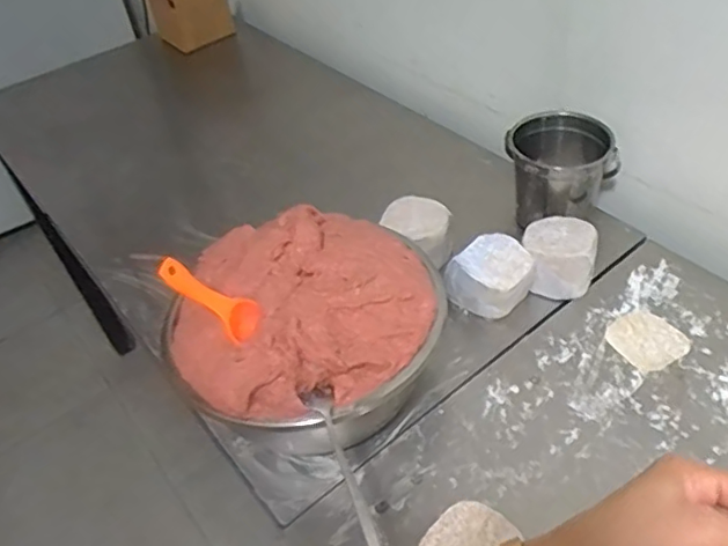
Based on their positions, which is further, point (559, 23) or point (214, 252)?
point (559, 23)

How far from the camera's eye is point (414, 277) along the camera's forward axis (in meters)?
0.662

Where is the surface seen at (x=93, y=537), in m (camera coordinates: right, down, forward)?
(-0.605, 0.592, 1.531)

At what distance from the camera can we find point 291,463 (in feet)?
2.315

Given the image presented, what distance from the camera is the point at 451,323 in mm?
820

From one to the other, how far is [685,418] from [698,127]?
34.9cm

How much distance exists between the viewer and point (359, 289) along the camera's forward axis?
63.0 cm

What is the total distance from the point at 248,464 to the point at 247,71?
40.22 inches

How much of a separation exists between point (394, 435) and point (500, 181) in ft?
1.556

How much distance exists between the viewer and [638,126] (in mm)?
836

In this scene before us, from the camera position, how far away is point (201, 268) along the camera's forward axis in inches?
26.62

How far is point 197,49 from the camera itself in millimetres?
1450

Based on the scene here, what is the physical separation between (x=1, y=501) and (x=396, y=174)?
139.3cm

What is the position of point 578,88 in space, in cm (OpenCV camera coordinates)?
(30.9, -26.6, 91.3)

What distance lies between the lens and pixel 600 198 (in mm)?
926

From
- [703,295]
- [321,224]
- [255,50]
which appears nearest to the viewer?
[321,224]

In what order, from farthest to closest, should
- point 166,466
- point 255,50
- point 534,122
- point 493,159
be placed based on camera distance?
point 166,466 → point 255,50 → point 493,159 → point 534,122

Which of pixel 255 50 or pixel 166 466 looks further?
pixel 166 466

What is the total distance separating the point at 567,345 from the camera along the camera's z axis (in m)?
0.765

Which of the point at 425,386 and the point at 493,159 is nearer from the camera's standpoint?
the point at 425,386

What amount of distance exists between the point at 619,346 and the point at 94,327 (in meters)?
1.694

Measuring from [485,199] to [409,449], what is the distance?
1.530 feet

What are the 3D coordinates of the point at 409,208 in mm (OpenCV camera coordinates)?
(62, -86, 867)
